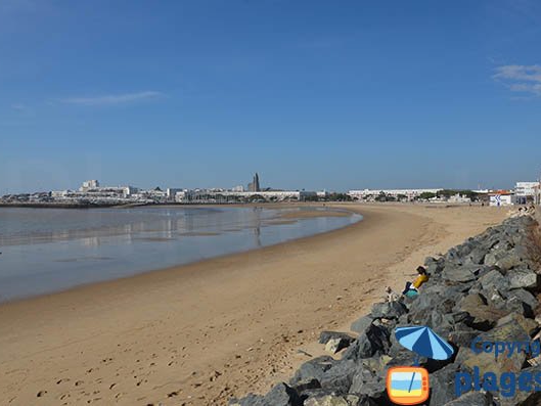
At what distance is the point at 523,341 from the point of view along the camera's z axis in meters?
4.04

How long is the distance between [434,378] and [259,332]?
3.96 m

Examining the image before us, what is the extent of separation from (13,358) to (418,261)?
1086 cm

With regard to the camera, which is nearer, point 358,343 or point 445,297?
point 358,343

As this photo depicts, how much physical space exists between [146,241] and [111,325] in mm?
15962

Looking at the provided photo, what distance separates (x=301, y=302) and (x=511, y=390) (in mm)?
6039

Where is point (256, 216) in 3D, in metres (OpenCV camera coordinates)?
(-1.82, 1.71, 56.85)

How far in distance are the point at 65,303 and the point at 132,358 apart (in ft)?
15.1

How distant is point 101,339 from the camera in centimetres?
728

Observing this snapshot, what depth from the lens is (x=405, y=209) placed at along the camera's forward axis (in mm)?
66639

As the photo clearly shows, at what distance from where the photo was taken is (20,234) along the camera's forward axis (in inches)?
1156

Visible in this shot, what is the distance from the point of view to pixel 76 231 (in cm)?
3136

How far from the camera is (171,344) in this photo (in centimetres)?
684

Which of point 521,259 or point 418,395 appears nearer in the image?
point 418,395

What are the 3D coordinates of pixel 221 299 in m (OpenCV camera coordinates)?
(-1.07, 2.10, 9.75)

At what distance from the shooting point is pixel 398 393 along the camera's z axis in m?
3.25

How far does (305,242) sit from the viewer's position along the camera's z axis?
71.7 feet

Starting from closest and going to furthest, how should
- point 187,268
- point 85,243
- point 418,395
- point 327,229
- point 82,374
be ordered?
point 418,395
point 82,374
point 187,268
point 85,243
point 327,229

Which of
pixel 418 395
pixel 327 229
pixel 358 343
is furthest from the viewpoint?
pixel 327 229

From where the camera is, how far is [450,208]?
64.9 metres

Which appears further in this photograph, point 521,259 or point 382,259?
point 382,259

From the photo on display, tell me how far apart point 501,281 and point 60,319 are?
7.72 metres

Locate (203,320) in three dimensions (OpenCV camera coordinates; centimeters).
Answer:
(-122, 212, 807)
